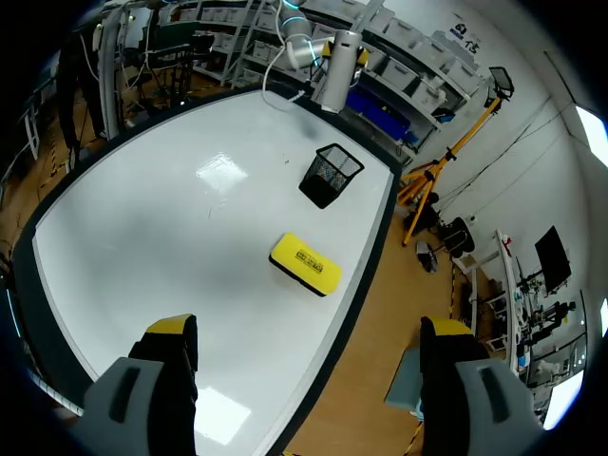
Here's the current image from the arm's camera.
Q1. The yellow eraser at pixel <292, 256> — real length, in centimetres? Digits only.
A1. 10.9

Q2. distance camera the yellow eraser at pixel <292, 256>
In centimetres, please. Digits only.
A2. 29.2

